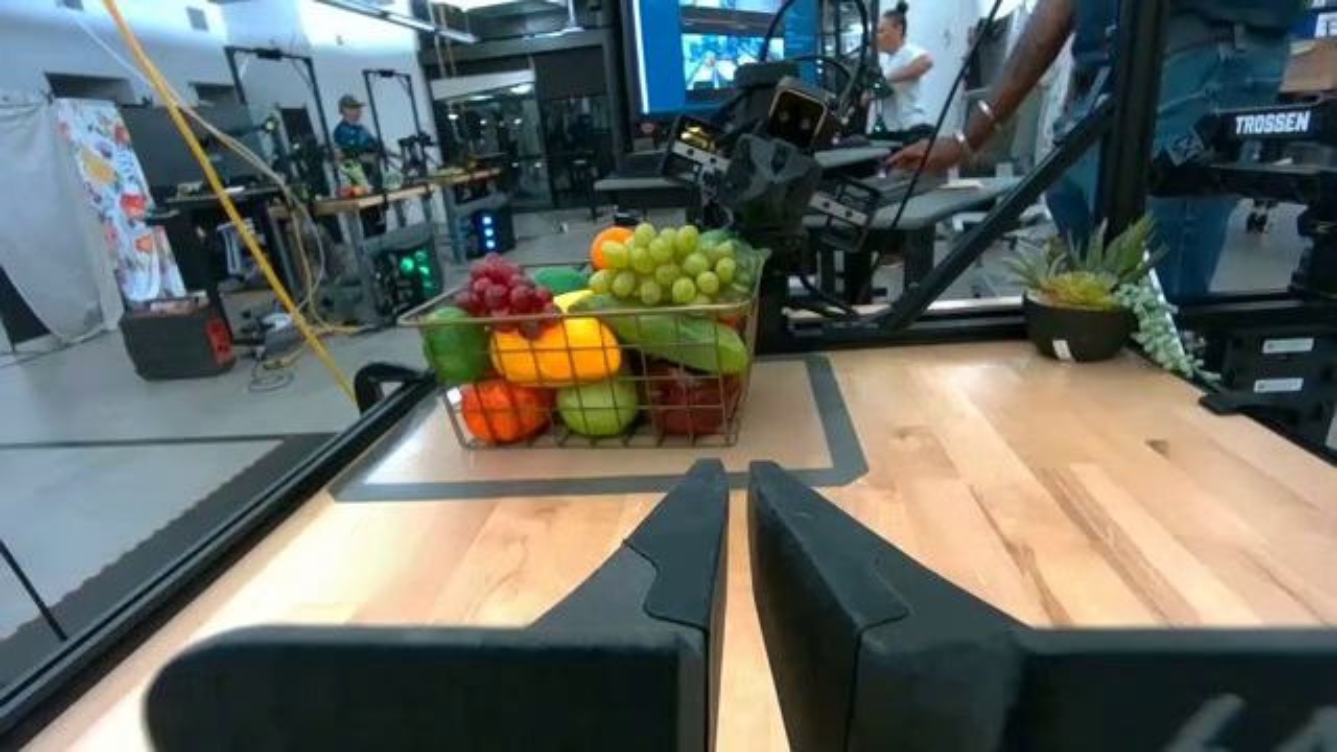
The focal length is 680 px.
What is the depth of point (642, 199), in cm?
149.1
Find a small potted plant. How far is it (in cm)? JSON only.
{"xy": [1074, 283], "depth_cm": 63.2}
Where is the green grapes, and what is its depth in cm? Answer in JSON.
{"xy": [673, 257], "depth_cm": 51.4}
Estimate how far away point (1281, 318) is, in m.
0.683
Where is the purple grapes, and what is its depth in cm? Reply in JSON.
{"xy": [496, 293], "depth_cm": 52.8}
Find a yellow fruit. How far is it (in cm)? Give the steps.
Location: (554, 347)
Endpoints: (494, 365), (618, 344)
Apparent size = sqrt((618 - 494)^2 + (365 - 344)^2) = 126 px
Real size ≈ 10.3 cm
Distance from the camera = focal length * real size / apparent size = 680 * 10.3 / 126 = 55.6 cm
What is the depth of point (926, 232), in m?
1.265
